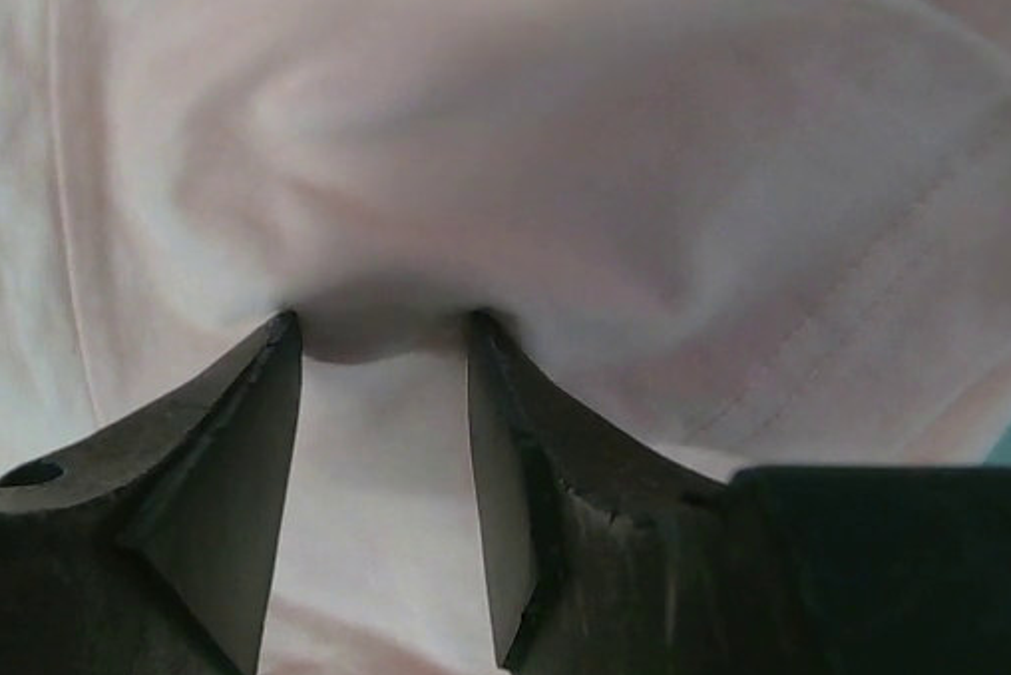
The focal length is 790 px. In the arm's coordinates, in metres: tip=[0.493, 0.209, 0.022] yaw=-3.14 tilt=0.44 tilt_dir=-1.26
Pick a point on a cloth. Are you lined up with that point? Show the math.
Cloth: pixel (625, 54)
Going straight down, the gripper lands at: (382, 331)
Error right in the image ≈ 0.039 m
Error up in the image ≈ 0.054 m
Image right, in the arm's axes = (cos(yaw), sin(yaw)) = (cos(-3.14), sin(-3.14)) = (-1.000, -0.002)
Image up, in the arm's axes = (-sin(yaw), cos(yaw)) = (0.002, -1.000)
Move = error right × image right + error up × image up = 0.039 × (-1.000, -0.002) + 0.054 × (0.002, -1.000) = (-0.039, -0.054) m
Goal = tip + move = (0.493, 0.209) + (-0.039, -0.054) = (0.454, 0.155) m
Length of the move = √((-0.039)² + (-0.054)²) = 0.067 m
Lined up (within 0.02 m)? 0.067 ≥ 0.02, so no
